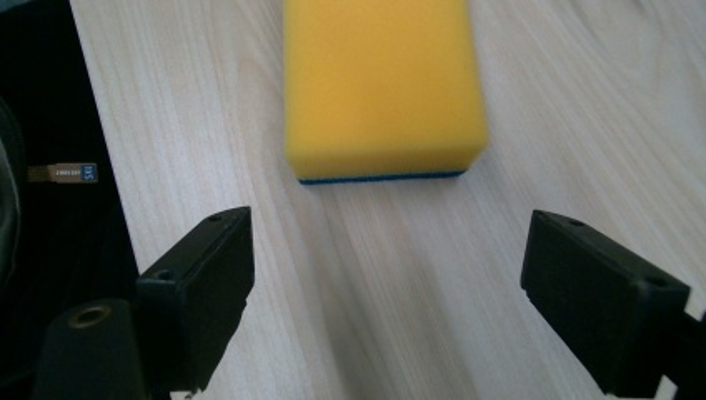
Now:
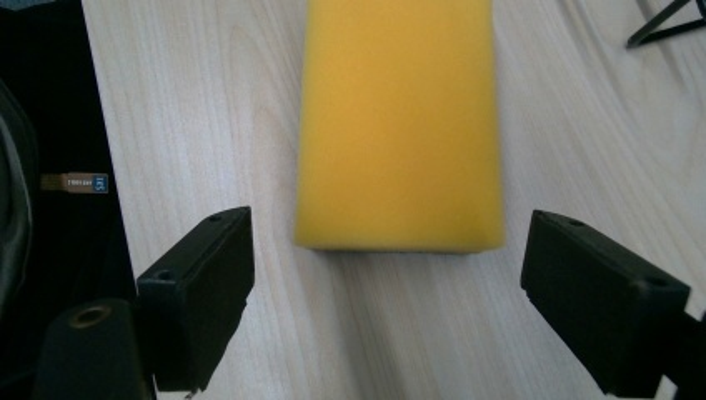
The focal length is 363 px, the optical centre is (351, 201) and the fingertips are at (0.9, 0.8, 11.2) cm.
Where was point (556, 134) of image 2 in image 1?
[530, 62]
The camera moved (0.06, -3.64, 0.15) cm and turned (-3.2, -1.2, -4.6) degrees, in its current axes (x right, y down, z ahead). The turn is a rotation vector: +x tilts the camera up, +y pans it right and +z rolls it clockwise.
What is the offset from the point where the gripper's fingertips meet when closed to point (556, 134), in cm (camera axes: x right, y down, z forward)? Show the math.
In image 1: (530, 62)
Lens distortion: small
Corrected for the turn = (530, 62) rotated by (3.2, 1.2, 4.6) degrees = (556, 52)
Disparity in y = 52 - 134 = -82 px
Pixels from centre = 52 - 201 = -149 px
Depth = (focal length · move down - pixels from centre · move ahead) / disparity = (363 · (-3.64) - (-149) · 0.15) / (-82) = (-1321.32 - (-22.35)) / (-82) = -1298.97 / (-82) = 15.8 cm
Right of the camera = (x - centre x) · depth / focal length = (556 - 351) · 15.8 / 363 = 8.9 cm
Down from the camera = (y - centre y) · depth / focal length = (134 - 201) · 15.8 / 363 = -2.9 cm
Offset = (right, down, depth) - fingertips = (8.9, -2.9, 15.8) - (0.9, 0.8, 11.2) = (8.0, -3.7, 4.6) cm
Would the fingertips close on that exact spot? no
